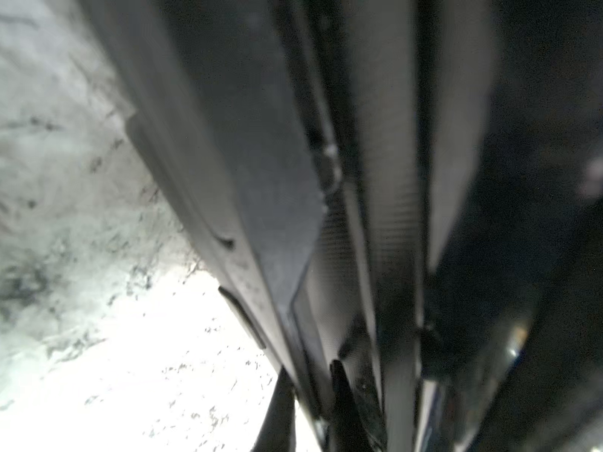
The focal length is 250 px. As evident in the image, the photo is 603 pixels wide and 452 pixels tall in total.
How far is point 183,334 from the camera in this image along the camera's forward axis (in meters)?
0.11

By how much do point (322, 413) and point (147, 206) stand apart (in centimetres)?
8.2

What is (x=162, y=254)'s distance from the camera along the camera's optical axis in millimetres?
96

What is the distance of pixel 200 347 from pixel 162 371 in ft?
0.06

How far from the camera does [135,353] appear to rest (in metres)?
0.10

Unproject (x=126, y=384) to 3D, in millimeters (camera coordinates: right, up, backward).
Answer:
(-67, -57, -96)

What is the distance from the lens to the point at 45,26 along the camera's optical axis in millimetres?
63

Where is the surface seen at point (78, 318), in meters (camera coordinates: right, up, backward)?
(-0.071, -0.028, -0.080)

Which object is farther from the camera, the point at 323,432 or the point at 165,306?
the point at 165,306

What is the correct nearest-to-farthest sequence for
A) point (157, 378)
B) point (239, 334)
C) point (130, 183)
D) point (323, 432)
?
1. point (323, 432)
2. point (130, 183)
3. point (157, 378)
4. point (239, 334)

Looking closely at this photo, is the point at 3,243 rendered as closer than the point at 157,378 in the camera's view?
Yes

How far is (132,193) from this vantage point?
0.276 feet

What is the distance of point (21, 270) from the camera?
68mm

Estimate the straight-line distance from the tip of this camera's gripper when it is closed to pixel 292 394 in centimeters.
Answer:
2.2

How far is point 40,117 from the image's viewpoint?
6.5 centimetres

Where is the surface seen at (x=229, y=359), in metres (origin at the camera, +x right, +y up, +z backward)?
(-0.038, -0.066, -0.133)

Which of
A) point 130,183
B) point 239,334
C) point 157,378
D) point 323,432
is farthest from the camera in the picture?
point 239,334

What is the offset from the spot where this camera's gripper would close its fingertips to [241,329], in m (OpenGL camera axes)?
(-0.032, 0.000, -0.039)

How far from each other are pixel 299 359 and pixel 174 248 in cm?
6.3

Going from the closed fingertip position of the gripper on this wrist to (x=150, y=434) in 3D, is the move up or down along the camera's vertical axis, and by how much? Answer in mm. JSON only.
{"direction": "down", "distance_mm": 32}

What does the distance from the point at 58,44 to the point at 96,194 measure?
3.6 centimetres

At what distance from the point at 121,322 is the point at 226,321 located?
0.150ft

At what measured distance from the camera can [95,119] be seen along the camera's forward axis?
0.242 feet

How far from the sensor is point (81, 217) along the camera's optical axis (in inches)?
2.98

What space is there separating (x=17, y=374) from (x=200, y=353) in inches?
2.36

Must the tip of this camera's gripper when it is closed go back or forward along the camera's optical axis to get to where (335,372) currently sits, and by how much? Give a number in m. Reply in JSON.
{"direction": "back", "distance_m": 0.020}
